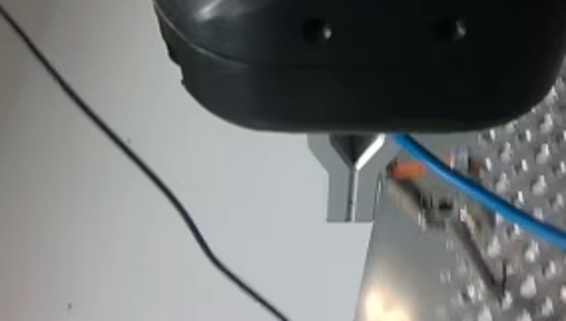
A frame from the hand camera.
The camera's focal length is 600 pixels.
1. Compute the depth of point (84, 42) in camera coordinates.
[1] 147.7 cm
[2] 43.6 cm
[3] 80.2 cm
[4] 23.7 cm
1
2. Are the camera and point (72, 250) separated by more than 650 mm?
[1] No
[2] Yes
2
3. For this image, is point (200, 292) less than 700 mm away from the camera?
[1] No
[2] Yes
1
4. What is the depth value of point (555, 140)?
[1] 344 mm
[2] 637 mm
1
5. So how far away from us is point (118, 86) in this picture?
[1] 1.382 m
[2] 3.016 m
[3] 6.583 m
1
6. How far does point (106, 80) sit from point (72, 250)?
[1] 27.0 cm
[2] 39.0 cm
2
